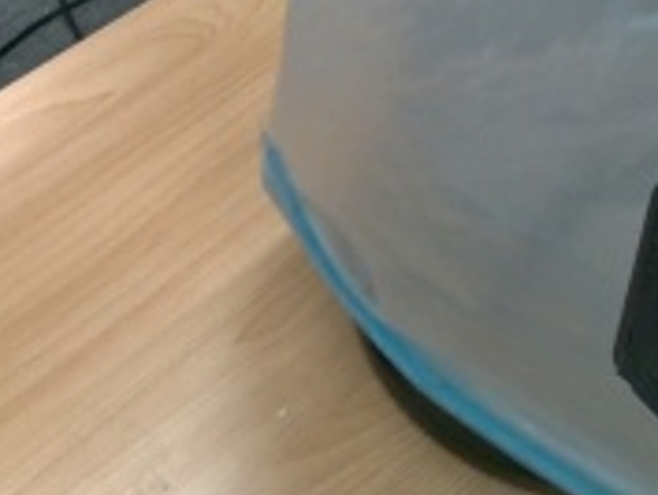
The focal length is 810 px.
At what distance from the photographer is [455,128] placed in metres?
0.185

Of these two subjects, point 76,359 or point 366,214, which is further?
point 76,359

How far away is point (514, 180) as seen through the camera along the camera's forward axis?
0.185m

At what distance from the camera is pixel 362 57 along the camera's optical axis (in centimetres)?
19.6

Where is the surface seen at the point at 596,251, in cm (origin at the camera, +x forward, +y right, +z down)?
(18.7, 5.6, 0.1)

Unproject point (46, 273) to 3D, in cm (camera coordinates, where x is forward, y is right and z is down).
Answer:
(39.1, -14.3, 1.3)

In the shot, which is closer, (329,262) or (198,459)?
(329,262)

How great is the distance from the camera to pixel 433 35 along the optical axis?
173mm

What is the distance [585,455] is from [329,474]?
0.134m

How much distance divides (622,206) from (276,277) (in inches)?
9.76

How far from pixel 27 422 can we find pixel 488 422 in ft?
0.663

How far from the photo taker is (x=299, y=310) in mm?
399

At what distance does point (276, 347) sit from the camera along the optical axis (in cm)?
38.6

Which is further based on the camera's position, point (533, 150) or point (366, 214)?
point (366, 214)

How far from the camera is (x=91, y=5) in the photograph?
1378mm

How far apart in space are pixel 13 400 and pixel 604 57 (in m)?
0.297

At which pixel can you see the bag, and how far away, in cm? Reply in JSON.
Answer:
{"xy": [589, 53], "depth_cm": 15.4}

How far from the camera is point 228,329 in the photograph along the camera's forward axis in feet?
1.273
